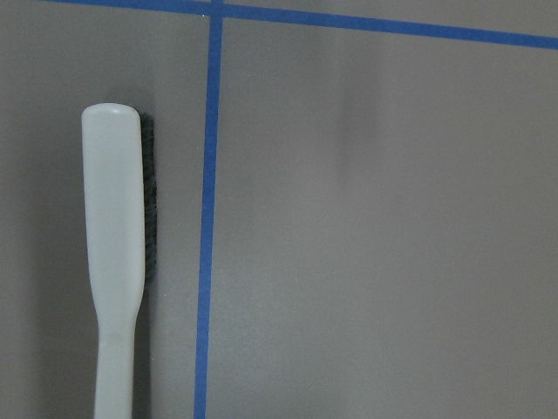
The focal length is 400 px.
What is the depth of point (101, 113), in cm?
27.5
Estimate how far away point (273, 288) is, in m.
0.34
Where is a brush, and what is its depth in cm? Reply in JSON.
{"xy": [119, 168], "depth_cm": 28.3}
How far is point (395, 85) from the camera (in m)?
0.33
